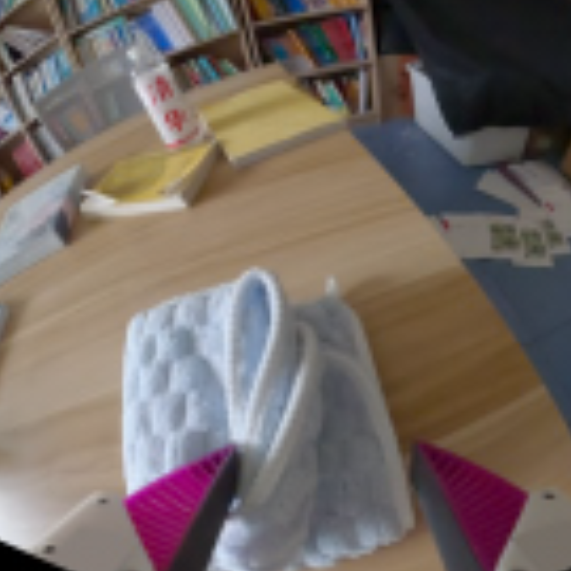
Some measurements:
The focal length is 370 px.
Pixel (120, 298) is at a depth of 40.5 centimeters.
Pixel (564, 268) is at a depth of 110.2 centimeters.
Pixel (513, 441) is at a depth of 21.6 centimeters.
Pixel (551, 306) is at a depth of 103.0 centimeters.
Pixel (154, 251) is at a depth of 44.3 centimeters.
Pixel (154, 302) is at a depth of 38.7 centimeters.
